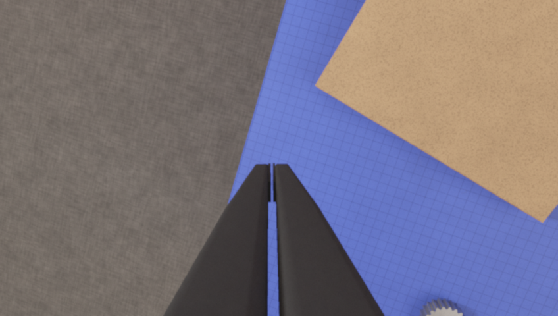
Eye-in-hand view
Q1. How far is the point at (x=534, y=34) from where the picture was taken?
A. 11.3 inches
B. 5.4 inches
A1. A.

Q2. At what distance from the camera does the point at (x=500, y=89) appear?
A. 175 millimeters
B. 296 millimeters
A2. B.

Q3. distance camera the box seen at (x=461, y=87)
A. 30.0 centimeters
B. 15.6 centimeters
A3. A.

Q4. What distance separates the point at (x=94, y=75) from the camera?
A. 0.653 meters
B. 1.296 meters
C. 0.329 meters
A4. B.

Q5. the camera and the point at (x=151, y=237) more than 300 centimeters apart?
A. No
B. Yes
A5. A.

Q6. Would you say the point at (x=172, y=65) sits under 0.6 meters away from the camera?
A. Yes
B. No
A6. B.

